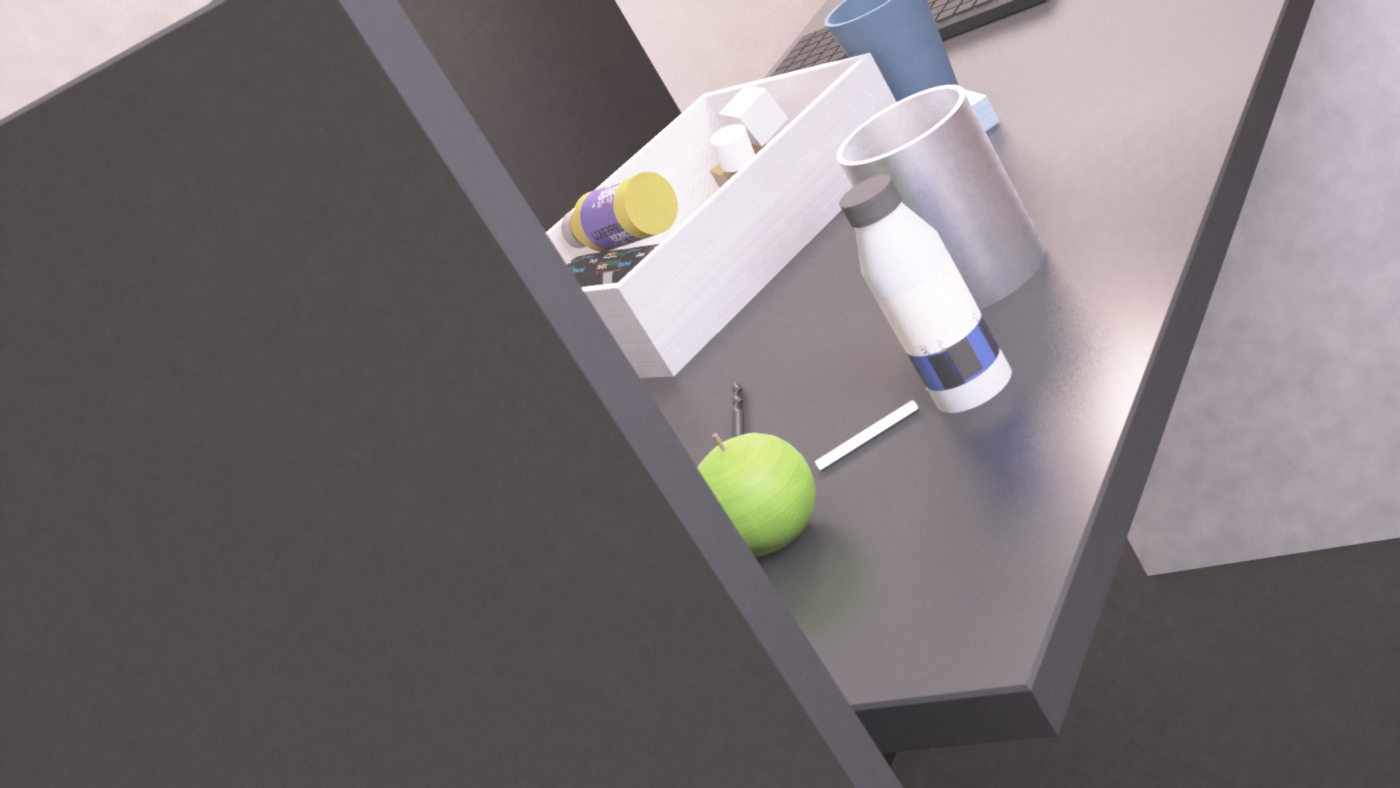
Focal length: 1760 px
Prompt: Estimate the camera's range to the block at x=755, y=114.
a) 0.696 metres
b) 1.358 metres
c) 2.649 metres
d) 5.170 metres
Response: b) 1.358 metres

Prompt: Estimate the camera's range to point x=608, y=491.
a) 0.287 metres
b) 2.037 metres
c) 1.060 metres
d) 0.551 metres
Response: d) 0.551 metres

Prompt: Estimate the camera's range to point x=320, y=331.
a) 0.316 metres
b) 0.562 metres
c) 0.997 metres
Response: b) 0.562 metres

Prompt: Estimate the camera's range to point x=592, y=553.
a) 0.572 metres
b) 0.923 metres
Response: a) 0.572 metres

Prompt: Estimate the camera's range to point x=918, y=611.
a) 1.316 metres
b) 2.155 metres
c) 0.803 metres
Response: c) 0.803 metres

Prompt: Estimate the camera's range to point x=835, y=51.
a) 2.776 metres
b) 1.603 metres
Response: b) 1.603 metres

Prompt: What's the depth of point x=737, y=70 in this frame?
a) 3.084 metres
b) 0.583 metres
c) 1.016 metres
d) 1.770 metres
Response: a) 3.084 metres

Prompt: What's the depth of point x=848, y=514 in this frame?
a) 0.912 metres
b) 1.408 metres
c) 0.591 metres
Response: a) 0.912 metres

